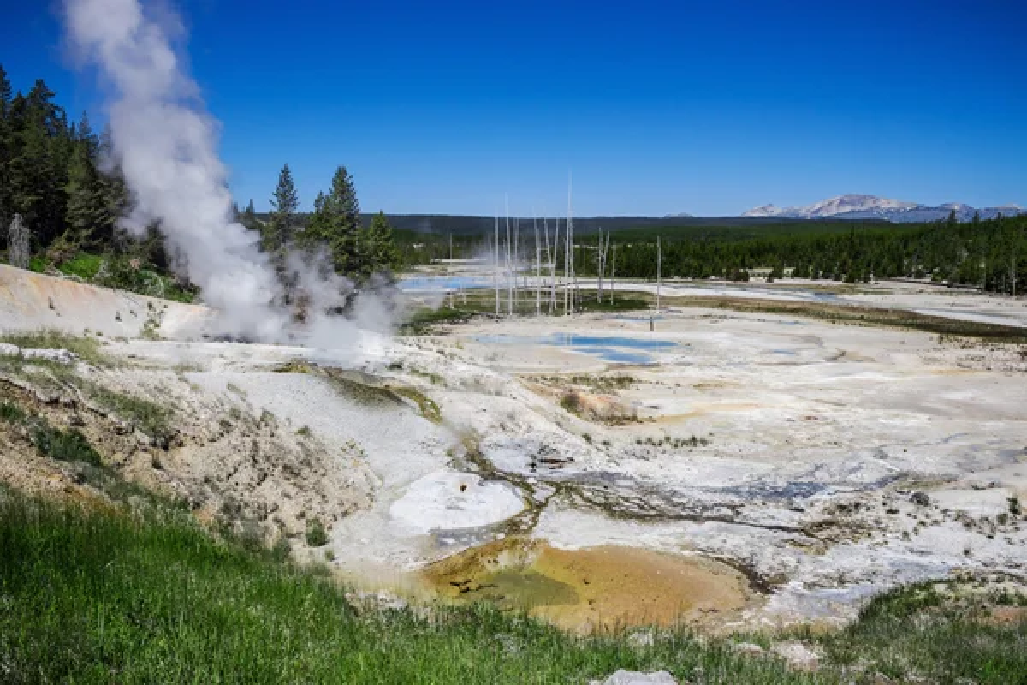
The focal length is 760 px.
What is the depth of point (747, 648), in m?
7.84
